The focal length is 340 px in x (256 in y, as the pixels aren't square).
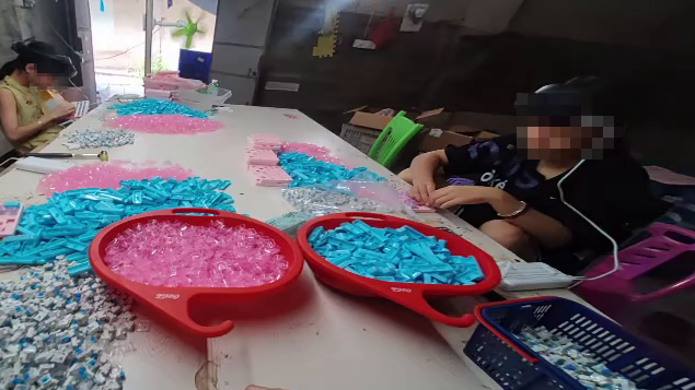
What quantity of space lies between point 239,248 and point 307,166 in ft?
2.197

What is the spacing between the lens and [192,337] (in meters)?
0.424

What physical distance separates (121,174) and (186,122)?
789mm

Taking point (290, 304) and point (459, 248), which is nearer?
point (290, 304)

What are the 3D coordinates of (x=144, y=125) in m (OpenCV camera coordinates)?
(-0.873, -0.425, 1.345)

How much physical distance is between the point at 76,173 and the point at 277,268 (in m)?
0.674

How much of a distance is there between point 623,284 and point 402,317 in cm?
202.3

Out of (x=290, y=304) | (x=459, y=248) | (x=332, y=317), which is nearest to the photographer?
(x=290, y=304)

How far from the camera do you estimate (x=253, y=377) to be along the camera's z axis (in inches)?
16.14

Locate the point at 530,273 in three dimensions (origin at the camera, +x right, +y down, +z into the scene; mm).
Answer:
(335, 212, 853)

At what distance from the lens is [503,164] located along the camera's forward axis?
1331 mm

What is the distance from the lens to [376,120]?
11.681 feet

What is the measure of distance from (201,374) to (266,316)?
0.442 feet

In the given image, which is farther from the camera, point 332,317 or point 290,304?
point 332,317

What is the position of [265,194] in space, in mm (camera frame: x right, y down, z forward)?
(-224, -4, 951)

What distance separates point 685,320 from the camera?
2587 mm

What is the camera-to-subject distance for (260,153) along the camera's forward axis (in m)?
1.182

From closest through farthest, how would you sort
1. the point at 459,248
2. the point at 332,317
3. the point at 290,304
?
the point at 290,304, the point at 332,317, the point at 459,248

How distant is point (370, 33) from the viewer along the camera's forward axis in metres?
3.842

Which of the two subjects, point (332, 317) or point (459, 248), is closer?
point (332, 317)

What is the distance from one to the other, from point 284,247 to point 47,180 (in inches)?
26.96

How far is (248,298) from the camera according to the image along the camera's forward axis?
1.465ft

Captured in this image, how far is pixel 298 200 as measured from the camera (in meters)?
0.952
